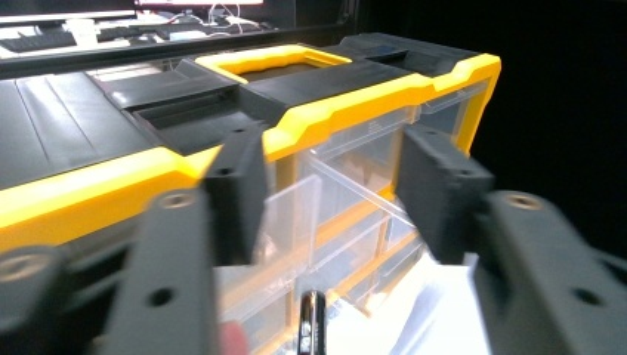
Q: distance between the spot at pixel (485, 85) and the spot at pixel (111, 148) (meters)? Roughly 0.319 meters in a straight line.
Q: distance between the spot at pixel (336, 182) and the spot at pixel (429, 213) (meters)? Roughly 0.075 meters in a straight line.
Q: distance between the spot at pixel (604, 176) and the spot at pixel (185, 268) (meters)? Roughly 1.021 meters in a straight line.
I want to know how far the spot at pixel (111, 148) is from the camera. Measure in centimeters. Roughly 13.0 centimeters.
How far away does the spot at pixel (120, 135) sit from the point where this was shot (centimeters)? 13.9 centimeters or so.
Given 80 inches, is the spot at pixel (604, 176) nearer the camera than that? Yes
